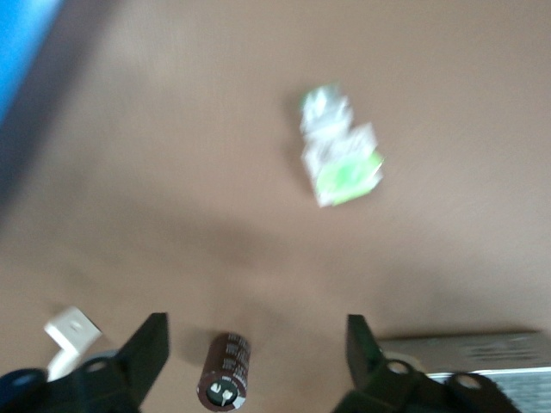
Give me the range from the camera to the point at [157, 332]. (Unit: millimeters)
Approx. 137 mm.
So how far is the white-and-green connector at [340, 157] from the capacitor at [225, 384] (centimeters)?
Approx. 14.7 cm.
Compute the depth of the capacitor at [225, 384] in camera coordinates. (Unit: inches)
Approx. 7.7 in.
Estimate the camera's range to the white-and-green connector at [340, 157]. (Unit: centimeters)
Approx. 18.5 cm.
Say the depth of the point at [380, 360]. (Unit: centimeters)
Approx. 11.5 cm.
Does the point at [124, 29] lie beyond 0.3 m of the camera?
No.
